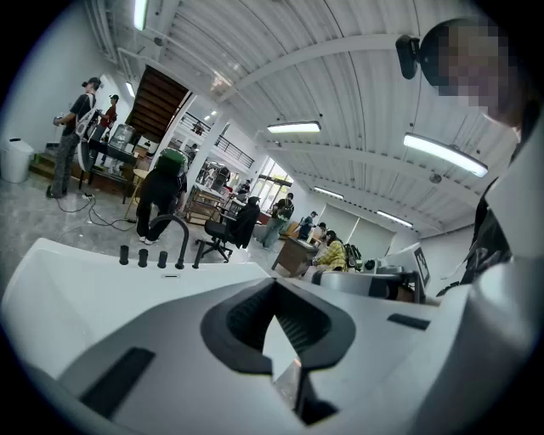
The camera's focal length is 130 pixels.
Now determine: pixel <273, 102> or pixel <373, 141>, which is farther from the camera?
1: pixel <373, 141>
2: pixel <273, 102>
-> 2: pixel <273, 102>
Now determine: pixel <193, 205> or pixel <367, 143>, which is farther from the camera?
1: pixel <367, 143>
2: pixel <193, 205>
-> 2: pixel <193, 205>
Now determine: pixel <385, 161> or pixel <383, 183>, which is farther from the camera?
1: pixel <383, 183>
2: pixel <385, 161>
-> 1: pixel <383, 183>
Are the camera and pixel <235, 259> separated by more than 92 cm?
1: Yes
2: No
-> 1: Yes
